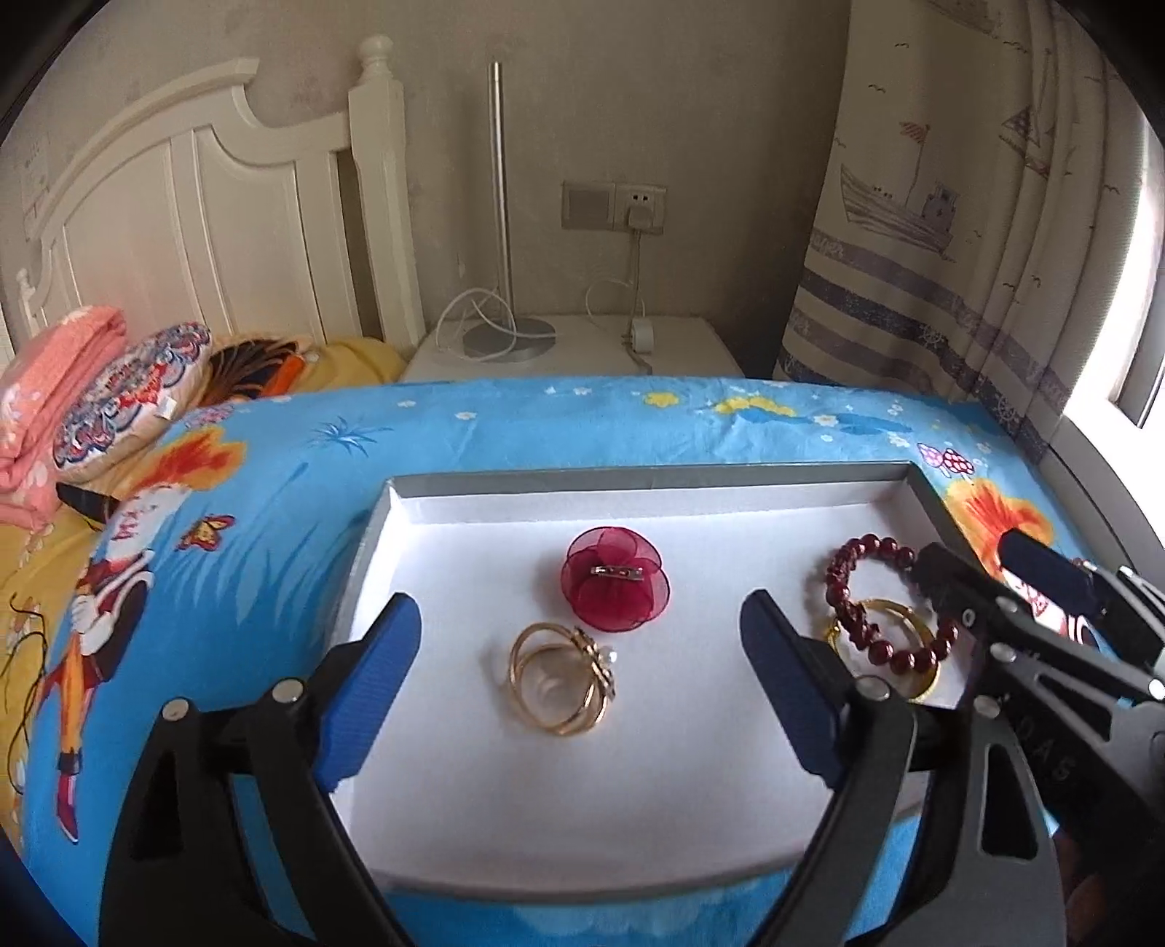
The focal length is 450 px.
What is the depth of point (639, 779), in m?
0.131
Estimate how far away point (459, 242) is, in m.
0.689
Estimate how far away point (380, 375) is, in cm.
64.7
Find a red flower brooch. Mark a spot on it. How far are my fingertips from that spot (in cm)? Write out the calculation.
Where the fingertips would meet: pixel (579, 597), depth ~ 13.1 cm
Red flower brooch: pixel (611, 589), depth ~ 17.0 cm
Forward = object depth - fingertip depth = 17.0 - 13.1 = 3.9 cm
Right of the fingertips ~ 1.3 cm
Down from the fingertips ~ 0.8 cm
Straight-line distance = sqrt(forward**2 + right**2 + down**2) = sqrt(3.9**2 + 1.3**2 + 0.8**2) = 4.2 cm
